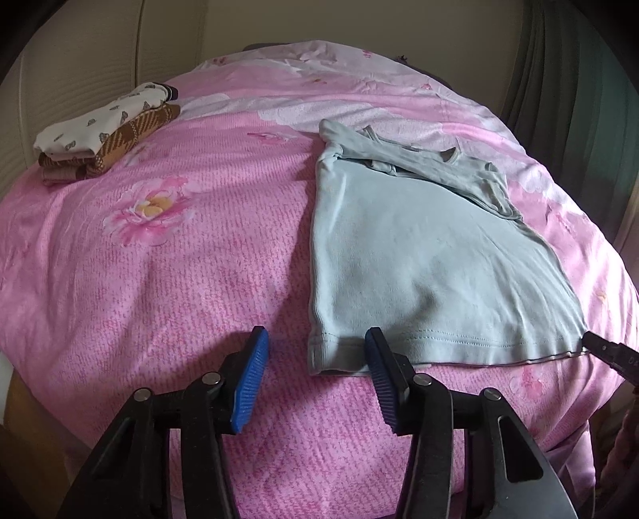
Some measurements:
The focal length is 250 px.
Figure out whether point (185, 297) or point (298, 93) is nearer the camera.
point (185, 297)
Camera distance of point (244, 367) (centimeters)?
8.1 cm
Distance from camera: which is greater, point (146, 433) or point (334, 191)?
point (334, 191)
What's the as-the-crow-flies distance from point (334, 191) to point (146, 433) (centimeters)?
18.2 cm
